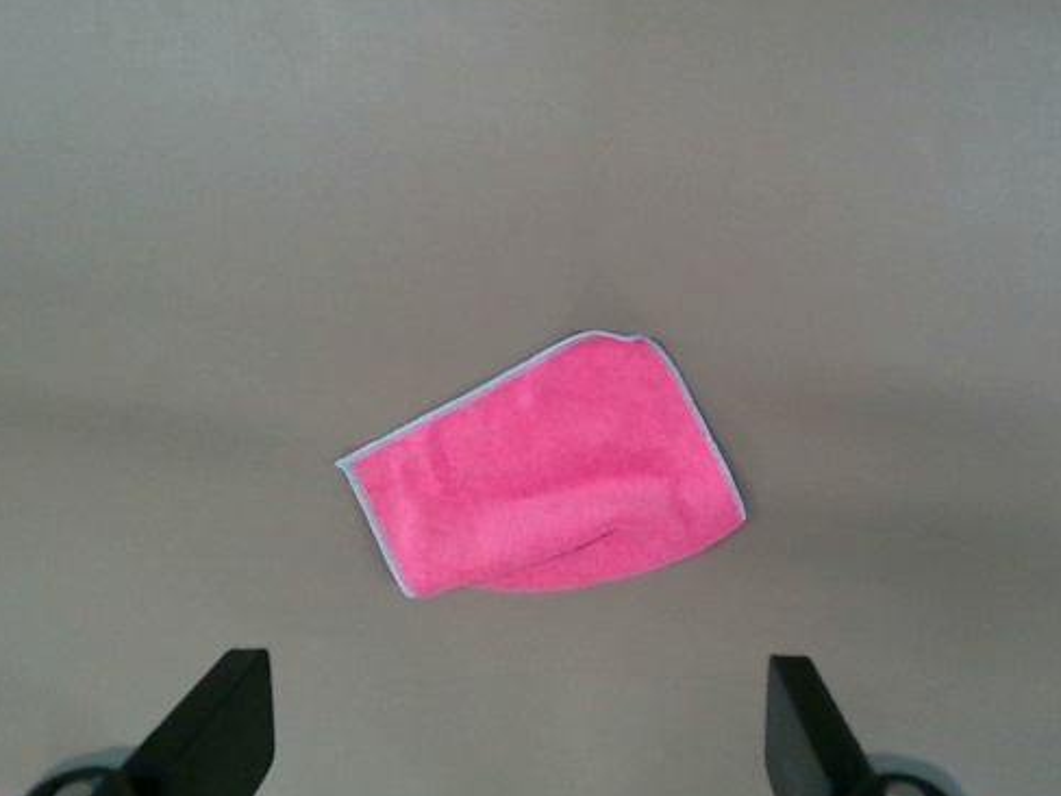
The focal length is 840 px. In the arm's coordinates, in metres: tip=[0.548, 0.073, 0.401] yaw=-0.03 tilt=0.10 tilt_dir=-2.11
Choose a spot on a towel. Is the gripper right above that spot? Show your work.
Towel: at (575, 473)
Going straight down, the gripper lands at: (590, 334)
Gap right in the image ≈ -0.011 m
Gap up in the image ≈ -0.095 m
Image right, in the arm's axes = (cos(yaw), sin(yaw)) = (cos(-0.03), sin(-0.03)) = (1.000, -0.030)
Image up, in the arm's axes = (-sin(yaw), cos(yaw)) = (0.030, 1.000)
Move = gap right * image right + gap up * image up = -0.011 * (1.000, -0.030) + (-0.095) * (0.030, 1.000) = (-0.014, -0.095) m
Goal = tip + move = (0.548, 0.073) + (-0.014, -0.095) = (0.534, -0.022) m
Length of the move = sqrt((-0.014)^2 + (-0.095)^2) = 0.096 m
Lined up (within 0.02 m)? 0.096 >= 0.02, so no
